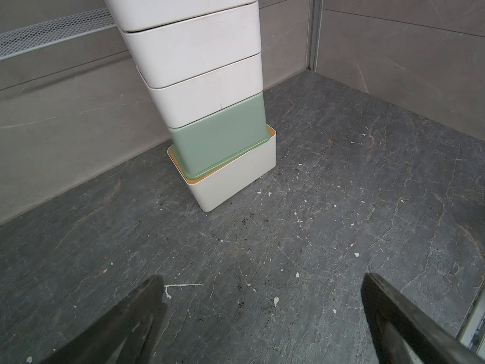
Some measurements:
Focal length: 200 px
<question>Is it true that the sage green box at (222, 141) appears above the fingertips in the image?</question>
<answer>Yes.</answer>
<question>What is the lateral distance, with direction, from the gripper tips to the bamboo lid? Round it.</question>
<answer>Roughly 5 in left for the bamboo lid.</answer>
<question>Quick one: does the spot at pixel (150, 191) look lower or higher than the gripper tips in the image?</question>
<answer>In the image, the spot at pixel (150, 191) appears higher than the gripper tips.</answer>
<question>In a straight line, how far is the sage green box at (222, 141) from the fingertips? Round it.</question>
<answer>approx 12 in</answer>
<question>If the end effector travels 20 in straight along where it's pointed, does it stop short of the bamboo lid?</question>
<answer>No.</answer>
